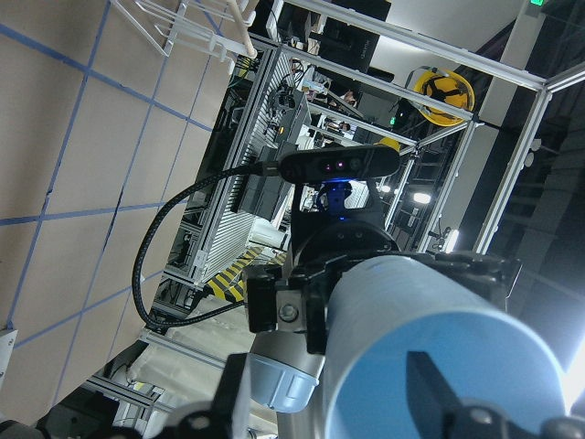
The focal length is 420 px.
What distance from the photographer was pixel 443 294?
0.157m

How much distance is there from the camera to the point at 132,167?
0.899 meters

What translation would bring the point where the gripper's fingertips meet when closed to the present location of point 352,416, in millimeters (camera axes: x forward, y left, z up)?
(6, -10, -19)

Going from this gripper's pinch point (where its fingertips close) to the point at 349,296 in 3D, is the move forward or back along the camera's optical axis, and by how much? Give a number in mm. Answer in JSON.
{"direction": "forward", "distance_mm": 29}

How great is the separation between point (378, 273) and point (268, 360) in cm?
23.9

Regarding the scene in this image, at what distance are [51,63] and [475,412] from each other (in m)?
0.638

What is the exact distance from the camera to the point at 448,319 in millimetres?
151

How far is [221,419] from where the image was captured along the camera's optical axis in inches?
4.43

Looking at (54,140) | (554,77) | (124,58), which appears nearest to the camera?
(54,140)

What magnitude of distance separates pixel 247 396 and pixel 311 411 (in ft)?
1.288

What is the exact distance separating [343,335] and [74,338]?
3.110ft

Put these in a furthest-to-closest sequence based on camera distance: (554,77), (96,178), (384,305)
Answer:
(554,77) → (96,178) → (384,305)

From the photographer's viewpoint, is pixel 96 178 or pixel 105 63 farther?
pixel 96 178

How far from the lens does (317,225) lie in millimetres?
297

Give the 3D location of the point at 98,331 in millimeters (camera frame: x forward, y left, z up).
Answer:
(1054, 490, -274)

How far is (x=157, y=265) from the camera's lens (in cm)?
131.2

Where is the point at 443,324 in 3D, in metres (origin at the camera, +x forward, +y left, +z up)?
(0.154, -0.054, -0.037)

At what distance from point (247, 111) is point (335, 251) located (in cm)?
171.8

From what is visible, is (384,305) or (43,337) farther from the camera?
(43,337)

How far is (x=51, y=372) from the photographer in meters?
0.890

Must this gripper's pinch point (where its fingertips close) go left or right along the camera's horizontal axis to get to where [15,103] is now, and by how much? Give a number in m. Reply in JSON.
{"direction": "left", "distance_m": 0.361}

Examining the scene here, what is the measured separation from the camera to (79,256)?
2.702 feet

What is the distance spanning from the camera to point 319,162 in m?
0.299

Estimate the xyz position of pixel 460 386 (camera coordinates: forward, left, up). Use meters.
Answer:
(0.166, -0.065, -0.065)

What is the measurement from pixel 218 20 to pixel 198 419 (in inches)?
41.69

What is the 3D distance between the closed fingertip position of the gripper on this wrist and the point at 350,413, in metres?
0.021

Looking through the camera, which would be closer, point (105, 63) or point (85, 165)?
point (105, 63)
